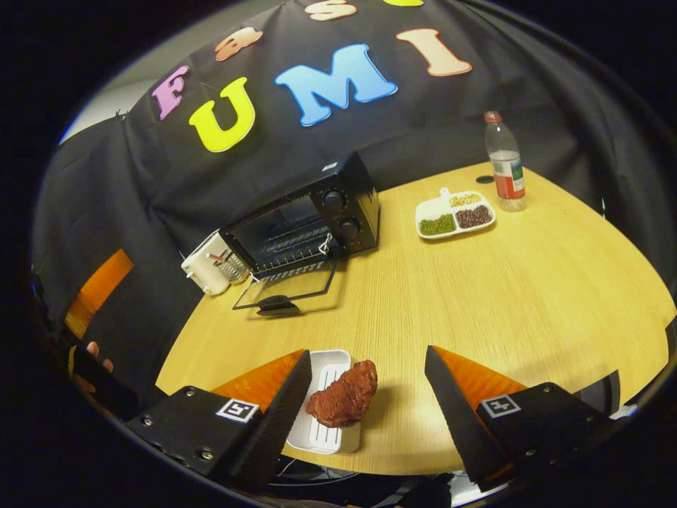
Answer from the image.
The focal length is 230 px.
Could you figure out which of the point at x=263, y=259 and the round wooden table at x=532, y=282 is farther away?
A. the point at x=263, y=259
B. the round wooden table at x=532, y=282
A

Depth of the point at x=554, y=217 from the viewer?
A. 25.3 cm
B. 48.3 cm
A

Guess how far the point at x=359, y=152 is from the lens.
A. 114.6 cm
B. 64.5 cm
B

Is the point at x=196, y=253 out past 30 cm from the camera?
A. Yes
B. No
A

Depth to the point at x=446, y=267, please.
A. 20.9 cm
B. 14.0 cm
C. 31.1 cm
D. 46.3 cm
C

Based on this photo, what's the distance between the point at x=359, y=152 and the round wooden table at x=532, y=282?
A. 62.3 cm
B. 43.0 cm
A

